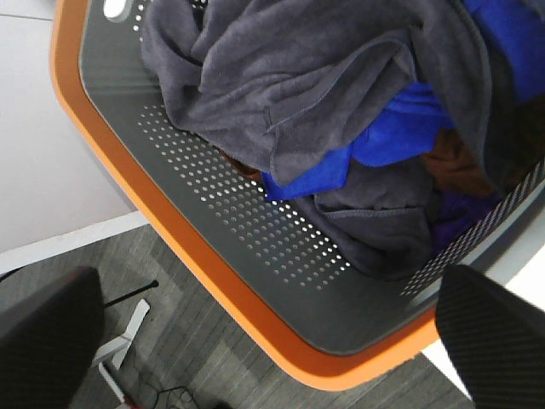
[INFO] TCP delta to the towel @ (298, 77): 27 millimeters right / 33 millimeters up / 259 millimeters forward.
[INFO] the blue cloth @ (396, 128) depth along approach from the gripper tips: 227 millimeters.
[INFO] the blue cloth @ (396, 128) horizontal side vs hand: Right.
